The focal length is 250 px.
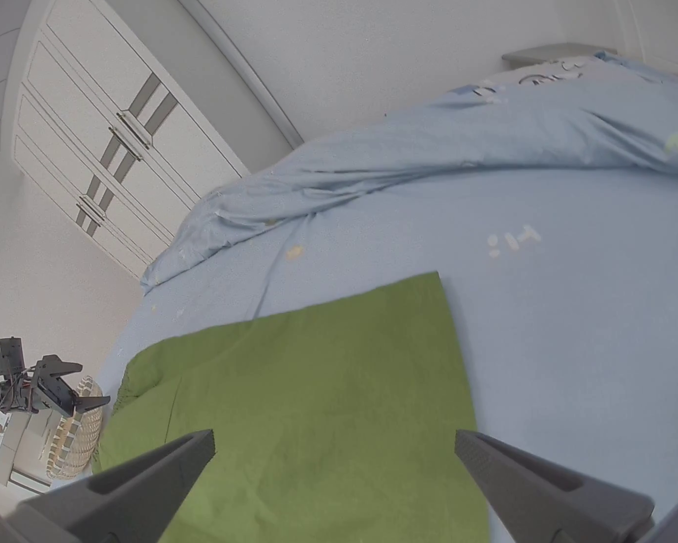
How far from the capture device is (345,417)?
158 mm

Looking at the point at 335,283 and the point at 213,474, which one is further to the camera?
the point at 335,283

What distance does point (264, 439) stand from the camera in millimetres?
159

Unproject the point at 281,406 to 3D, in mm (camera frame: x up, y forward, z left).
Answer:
(-105, 179, 45)

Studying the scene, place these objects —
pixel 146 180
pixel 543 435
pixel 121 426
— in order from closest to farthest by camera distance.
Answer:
pixel 543 435 < pixel 121 426 < pixel 146 180

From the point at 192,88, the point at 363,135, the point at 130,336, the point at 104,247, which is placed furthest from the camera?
the point at 104,247

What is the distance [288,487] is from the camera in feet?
0.46

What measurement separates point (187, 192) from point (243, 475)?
1.32 meters

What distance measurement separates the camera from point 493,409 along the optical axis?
12.7 cm

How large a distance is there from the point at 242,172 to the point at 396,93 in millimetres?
837

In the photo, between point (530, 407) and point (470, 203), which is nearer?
point (530, 407)

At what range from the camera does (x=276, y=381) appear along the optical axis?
20.5 centimetres

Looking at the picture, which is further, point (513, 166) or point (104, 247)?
point (104, 247)

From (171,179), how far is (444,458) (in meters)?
1.44

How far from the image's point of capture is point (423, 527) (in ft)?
0.30

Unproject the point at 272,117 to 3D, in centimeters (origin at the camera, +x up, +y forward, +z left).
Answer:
(84.7, 127.6, 35.0)

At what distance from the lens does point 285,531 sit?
0.12 metres

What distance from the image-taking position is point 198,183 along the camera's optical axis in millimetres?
1098

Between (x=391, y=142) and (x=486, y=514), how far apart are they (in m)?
0.42

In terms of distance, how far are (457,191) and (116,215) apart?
186.6 cm

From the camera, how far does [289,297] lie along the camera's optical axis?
1.070 ft

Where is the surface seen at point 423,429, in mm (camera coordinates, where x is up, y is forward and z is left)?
(-95, 135, -54)

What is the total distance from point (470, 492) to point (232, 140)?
1.23m
